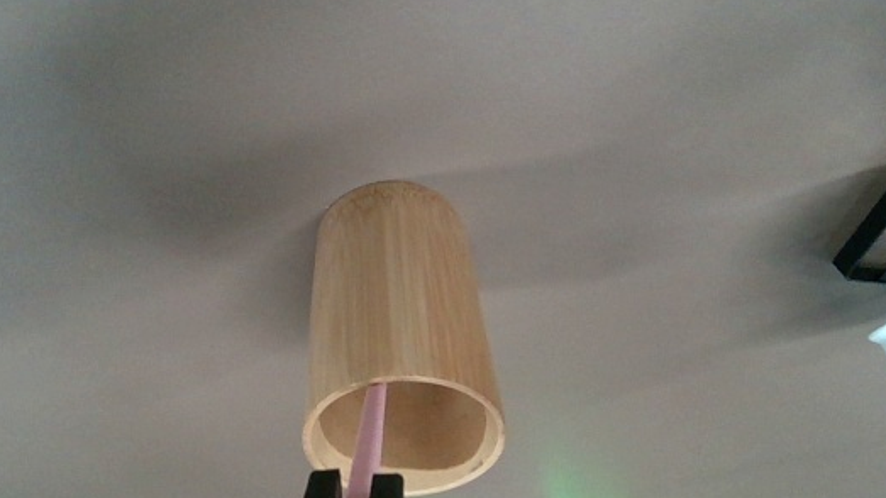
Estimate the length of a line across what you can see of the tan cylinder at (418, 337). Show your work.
Real size: about 7.3 cm
Edges: (310, 337), (485, 337)
Apparent size = 485 - 310 = 175 px
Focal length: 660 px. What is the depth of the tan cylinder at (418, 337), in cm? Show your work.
Depth = focal length * real size / apparent size = 660 * 7.3 / 175 = 27.5 cm
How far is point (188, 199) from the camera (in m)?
0.328
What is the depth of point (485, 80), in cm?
29.6
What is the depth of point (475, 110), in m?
0.305
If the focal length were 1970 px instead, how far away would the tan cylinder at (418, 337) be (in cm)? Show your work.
Depth = focal length * real size / apparent size = 1970 * 7.3 / 175 = 82.2 cm
